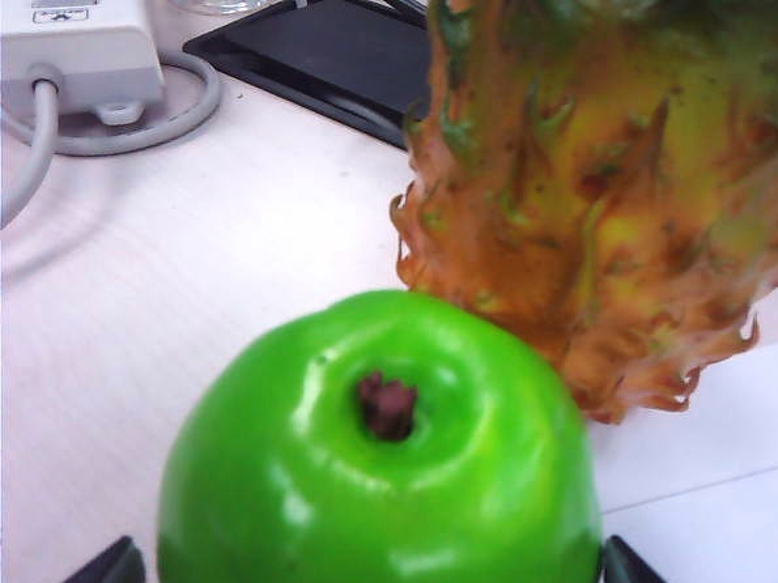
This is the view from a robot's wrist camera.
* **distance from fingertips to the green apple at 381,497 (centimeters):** 2.4
